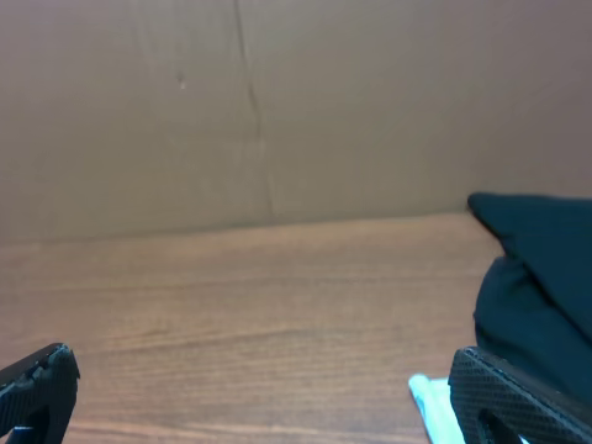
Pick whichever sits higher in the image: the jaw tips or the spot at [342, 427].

In the image, the jaw tips appear higher than the spot at [342, 427].

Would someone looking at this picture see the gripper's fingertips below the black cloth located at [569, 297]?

Yes.

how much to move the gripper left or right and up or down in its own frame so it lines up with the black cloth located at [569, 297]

Aligning the claw with the black cloth located at [569, 297] in the gripper's own frame takes 0.290 metres to the right and 0.153 metres down.

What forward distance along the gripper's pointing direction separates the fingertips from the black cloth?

The gripper's remaining advance to be level with the black cloth is 0.244 metres.

